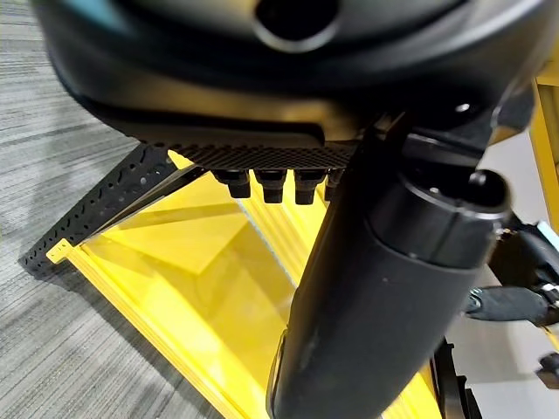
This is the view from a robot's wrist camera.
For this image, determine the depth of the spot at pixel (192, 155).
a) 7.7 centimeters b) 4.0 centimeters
a

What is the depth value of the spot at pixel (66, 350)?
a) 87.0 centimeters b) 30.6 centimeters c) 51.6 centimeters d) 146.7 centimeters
c

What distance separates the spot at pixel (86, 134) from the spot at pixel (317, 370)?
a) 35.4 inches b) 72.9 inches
a

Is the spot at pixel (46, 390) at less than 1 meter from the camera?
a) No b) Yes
b

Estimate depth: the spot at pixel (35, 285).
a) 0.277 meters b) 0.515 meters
b

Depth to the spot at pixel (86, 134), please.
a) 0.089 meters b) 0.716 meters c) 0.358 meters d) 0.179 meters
b

